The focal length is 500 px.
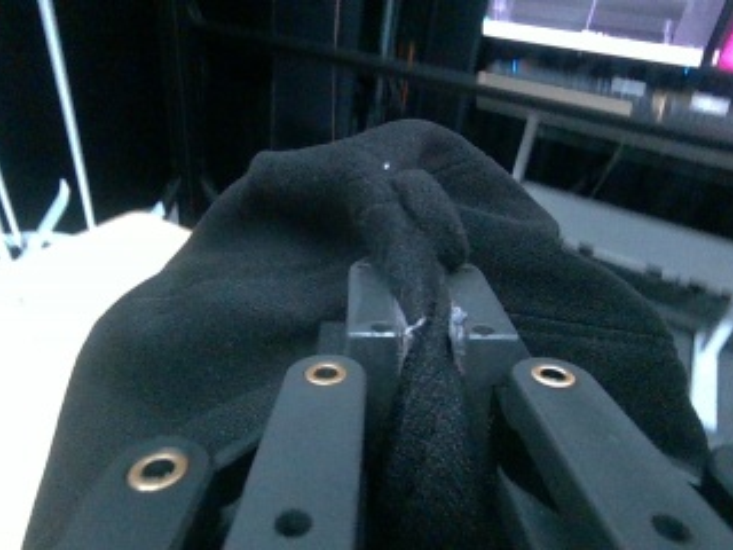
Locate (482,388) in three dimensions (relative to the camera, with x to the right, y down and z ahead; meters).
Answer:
(0.019, 0.019, 0.083)

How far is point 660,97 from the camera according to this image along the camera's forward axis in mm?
1406

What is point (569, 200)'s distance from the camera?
1.758 m

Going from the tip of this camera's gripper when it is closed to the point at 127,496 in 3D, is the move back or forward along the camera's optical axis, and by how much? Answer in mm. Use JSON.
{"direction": "back", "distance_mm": 58}

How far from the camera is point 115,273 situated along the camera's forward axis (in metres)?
0.671

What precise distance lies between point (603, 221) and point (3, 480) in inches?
68.89

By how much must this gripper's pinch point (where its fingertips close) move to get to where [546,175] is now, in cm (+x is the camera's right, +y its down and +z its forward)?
(67.9, -38.7, 179.5)

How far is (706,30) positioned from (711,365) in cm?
99.7

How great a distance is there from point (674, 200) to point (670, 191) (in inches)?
1.44

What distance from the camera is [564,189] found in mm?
1894

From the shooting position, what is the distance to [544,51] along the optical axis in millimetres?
1533

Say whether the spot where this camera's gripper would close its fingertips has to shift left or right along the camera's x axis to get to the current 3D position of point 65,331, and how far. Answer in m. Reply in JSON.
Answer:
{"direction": "left", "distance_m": 0.354}

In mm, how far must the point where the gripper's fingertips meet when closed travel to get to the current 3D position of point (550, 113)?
1145

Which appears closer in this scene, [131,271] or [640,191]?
[131,271]

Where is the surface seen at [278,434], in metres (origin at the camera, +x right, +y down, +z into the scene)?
(-0.011, 0.020, 0.064)

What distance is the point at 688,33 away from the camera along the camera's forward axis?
1360mm

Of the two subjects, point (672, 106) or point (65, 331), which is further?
point (672, 106)

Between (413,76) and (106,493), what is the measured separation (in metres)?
1.231

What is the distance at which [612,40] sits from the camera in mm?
1438

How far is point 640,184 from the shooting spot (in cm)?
179.4

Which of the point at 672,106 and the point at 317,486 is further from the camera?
the point at 672,106

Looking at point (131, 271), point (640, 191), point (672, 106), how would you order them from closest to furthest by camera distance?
point (131, 271) < point (672, 106) < point (640, 191)

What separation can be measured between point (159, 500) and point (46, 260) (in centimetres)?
75.0

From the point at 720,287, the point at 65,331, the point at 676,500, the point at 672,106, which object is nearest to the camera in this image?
the point at 676,500

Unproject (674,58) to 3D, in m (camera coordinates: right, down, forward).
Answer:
(0.863, -0.607, 1.394)

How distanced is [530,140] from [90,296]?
1399mm

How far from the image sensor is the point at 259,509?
0.052 meters
